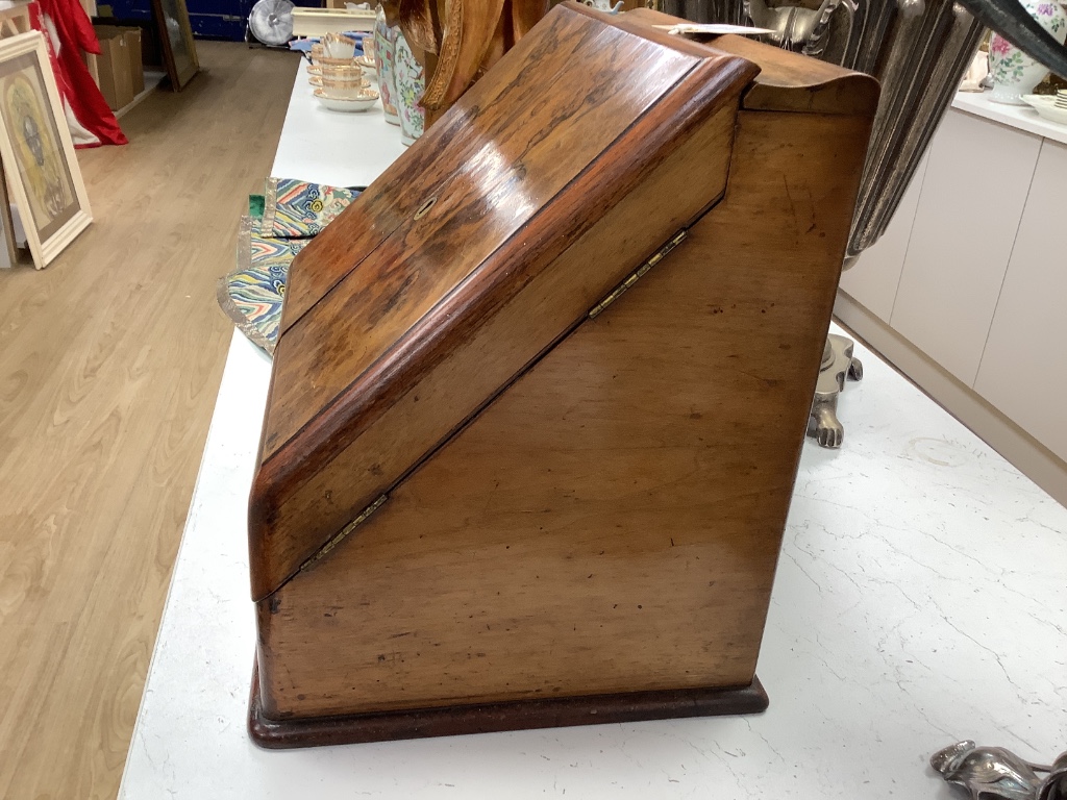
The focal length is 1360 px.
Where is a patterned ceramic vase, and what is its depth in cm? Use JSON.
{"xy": [408, 92], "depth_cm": 267.3}
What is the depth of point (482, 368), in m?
1.453
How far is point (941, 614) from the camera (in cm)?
170.1
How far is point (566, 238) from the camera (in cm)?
143.4
